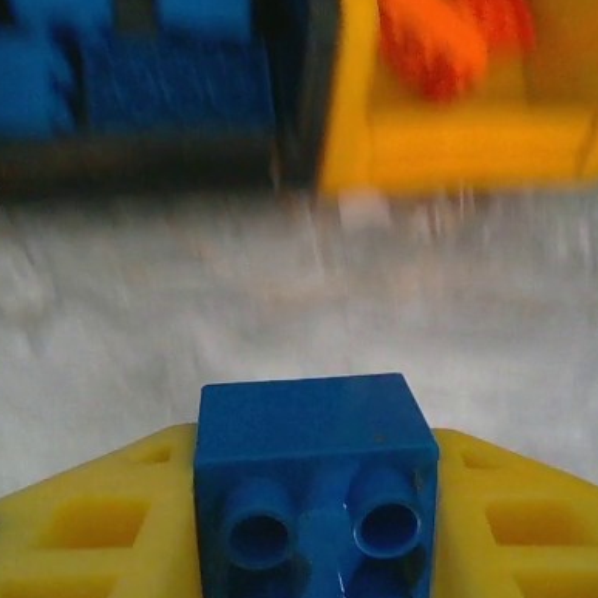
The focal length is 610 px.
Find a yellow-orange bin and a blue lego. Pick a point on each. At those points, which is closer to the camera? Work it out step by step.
Yellow-orange bin: at (555, 118), depth ≈ 22.5 cm
Blue lego: at (315, 470), depth ≈ 7.3 cm
Compare the depths: 7.3 < 22.5
Closer: blue lego
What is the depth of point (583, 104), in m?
0.237
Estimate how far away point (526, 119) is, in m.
0.221
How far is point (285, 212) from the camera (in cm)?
24.2
